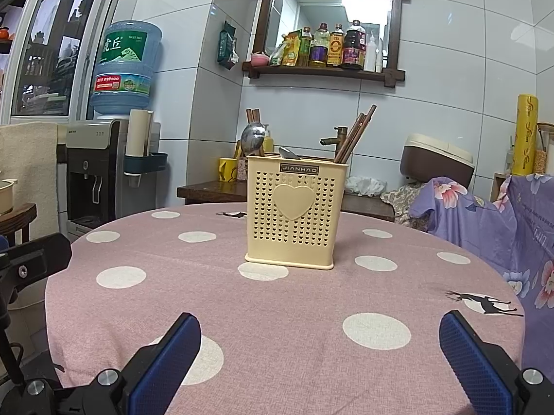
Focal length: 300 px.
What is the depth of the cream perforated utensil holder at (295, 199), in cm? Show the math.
True size: about 13.0 cm
Opposite edges: (248, 207), (339, 216)
Apparent size = sqrt((339 - 248)^2 + (216 - 207)^2) = 91 px
Distance from the camera = focal length * true size / apparent size = 300 * 13.0 / 91 = 42.9 cm
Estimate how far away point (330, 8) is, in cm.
120.2
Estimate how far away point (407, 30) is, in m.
1.15
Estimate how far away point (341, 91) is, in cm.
128.8
